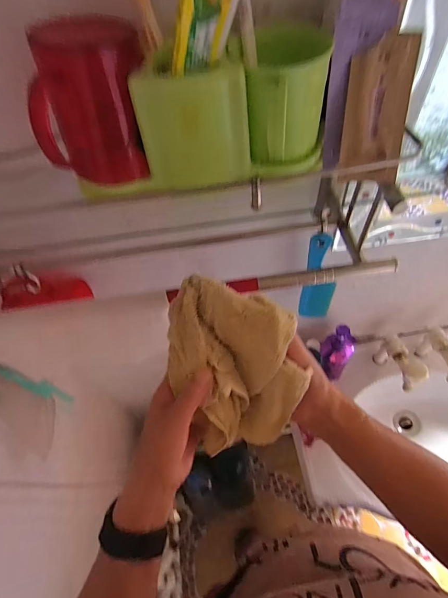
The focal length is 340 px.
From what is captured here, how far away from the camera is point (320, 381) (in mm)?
322

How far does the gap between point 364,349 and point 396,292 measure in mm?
224

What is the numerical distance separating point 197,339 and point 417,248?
1.503 ft

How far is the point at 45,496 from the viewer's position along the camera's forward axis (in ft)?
1.96

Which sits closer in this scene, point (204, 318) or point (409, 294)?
point (204, 318)

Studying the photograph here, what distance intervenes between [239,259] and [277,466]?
1037 millimetres

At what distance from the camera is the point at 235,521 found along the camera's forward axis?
4.033ft

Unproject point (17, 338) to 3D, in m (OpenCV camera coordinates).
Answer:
(-0.373, 0.073, 0.642)

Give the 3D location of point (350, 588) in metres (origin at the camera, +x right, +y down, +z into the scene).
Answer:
(0.101, 0.229, 0.258)

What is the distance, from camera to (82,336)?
75.0 cm

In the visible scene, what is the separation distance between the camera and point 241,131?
28.3 centimetres

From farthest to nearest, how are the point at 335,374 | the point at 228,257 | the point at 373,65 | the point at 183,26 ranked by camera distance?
the point at 335,374 → the point at 228,257 → the point at 373,65 → the point at 183,26

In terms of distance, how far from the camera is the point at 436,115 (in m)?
1.83

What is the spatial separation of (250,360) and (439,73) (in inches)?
84.17

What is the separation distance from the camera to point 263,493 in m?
1.30

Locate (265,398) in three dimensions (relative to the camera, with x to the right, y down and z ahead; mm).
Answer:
(42, 97, 327)

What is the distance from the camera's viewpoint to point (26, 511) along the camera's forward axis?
0.56m

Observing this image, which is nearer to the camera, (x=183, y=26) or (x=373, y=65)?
(x=183, y=26)

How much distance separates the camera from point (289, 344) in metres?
0.31

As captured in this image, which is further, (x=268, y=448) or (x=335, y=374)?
(x=268, y=448)

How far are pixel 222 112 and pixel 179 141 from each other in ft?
0.14

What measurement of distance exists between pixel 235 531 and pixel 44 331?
1027 mm

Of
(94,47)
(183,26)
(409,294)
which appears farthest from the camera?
(409,294)
